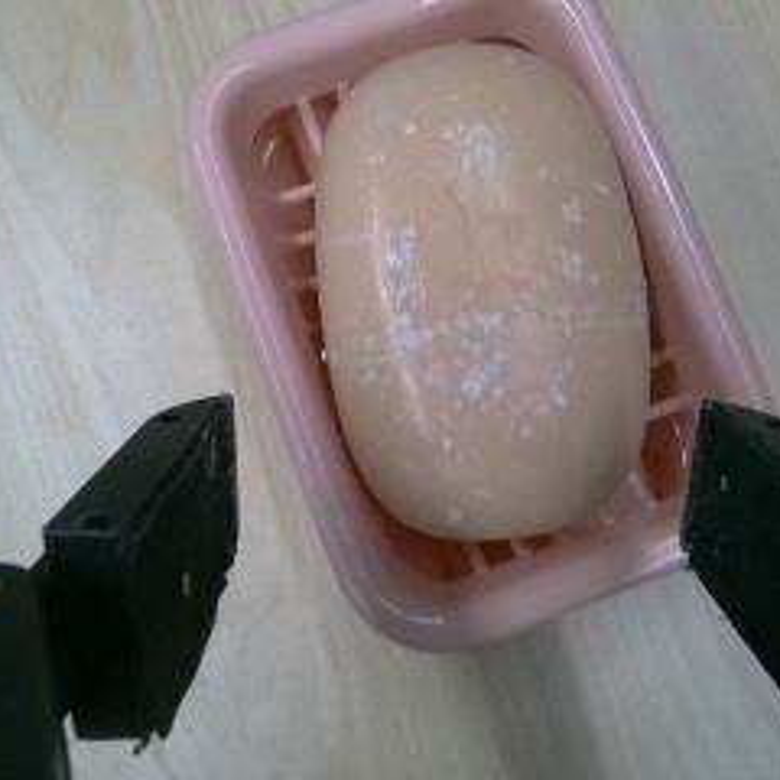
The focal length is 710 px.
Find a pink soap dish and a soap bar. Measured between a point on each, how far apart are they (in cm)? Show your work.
Pink soap dish: at (446, 593), depth ~ 12.5 cm
Soap bar: at (482, 284), depth ~ 11.7 cm
Offset across the image ~ 5.4 cm
Depth offset = 12.5 - 11.7 = 0.8 cm
Straight-line distance = sqrt(offset across the image**2 + depth offset**2) = sqrt(5.4**2 + 0.8**2) = 5.5 cm
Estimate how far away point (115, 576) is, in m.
0.06
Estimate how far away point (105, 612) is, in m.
0.07
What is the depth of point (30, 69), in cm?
17.1
